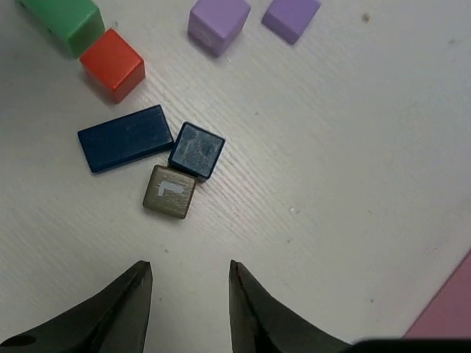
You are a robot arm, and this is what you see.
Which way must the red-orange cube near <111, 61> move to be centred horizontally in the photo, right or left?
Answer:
right
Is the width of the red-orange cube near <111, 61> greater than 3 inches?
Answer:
no
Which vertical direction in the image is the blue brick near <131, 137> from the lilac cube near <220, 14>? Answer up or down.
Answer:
down
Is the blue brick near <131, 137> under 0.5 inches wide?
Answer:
no
